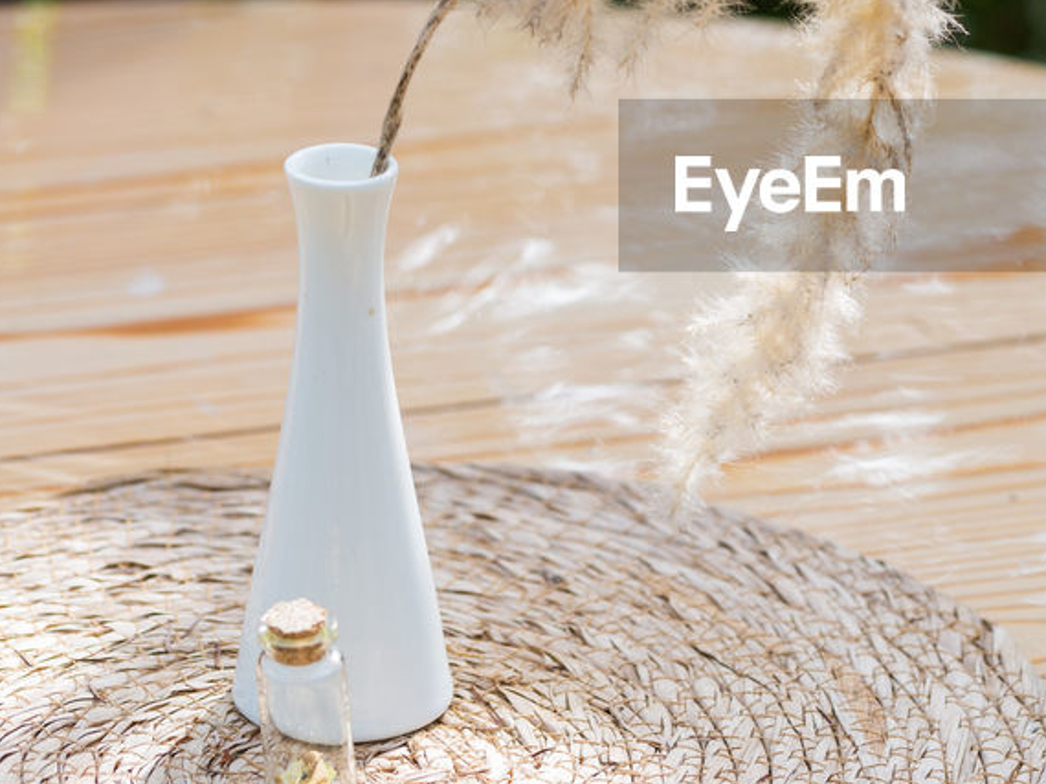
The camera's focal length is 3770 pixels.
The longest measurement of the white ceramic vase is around 16 centimeters.
